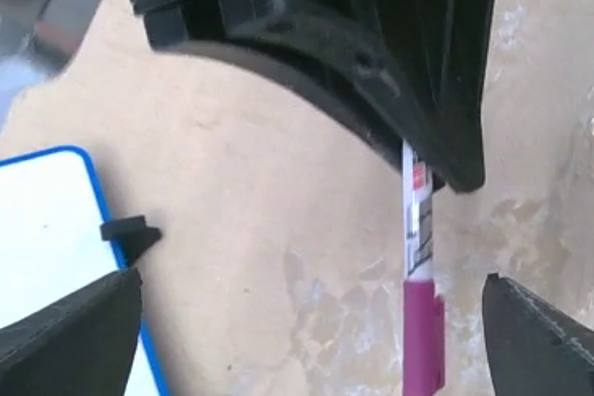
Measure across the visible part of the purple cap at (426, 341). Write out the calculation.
Physical size ≈ 1.4 cm
Edge pixels: (403, 341), (444, 341)
Apparent size = 444 - 403 = 41 px
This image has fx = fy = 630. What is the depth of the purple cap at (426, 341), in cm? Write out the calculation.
Depth = focal length * physical size / apparent size = 630 * 1.4 / 41 = 21.5 cm
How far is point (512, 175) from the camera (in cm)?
34.6
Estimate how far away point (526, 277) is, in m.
0.325
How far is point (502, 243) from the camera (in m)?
0.337
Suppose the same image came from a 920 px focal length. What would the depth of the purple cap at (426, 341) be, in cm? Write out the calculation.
Depth = focal length * physical size / apparent size = 920 * 1.4 / 41 = 31.4 cm
